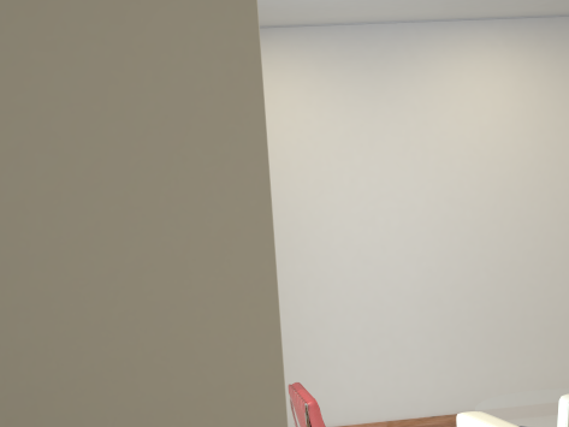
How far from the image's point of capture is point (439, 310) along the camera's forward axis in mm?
8370

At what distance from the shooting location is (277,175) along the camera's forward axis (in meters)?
8.14

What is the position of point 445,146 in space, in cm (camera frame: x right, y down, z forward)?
(127, -53, 842)

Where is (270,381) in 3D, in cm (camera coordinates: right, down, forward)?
(-3, 34, 218)

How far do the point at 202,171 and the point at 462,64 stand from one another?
659cm

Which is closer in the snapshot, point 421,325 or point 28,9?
point 28,9

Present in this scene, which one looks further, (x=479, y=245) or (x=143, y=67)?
(x=479, y=245)

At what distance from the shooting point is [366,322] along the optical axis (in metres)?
8.24

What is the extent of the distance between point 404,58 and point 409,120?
493 mm

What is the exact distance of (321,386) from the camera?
26.8ft

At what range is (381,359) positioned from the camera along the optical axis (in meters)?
8.26

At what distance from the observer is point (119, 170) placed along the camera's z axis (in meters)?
2.13

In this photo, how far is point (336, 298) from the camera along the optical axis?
8206mm

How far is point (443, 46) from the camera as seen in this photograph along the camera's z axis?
8439 millimetres

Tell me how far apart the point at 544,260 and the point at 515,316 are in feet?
1.68

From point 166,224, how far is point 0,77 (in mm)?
438

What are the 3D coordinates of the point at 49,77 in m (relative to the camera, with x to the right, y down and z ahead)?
(-0.47, -0.27, 2.11)

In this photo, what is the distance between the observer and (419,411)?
831 cm

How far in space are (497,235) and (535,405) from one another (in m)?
2.01

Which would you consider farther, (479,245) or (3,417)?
(479,245)

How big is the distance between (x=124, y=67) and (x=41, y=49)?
6.6 inches
